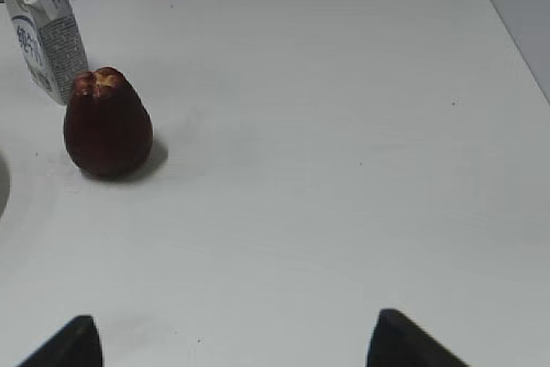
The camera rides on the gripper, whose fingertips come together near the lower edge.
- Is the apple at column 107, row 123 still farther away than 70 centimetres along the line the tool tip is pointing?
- No.
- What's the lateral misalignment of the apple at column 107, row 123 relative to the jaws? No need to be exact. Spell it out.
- Left: ten centimetres.
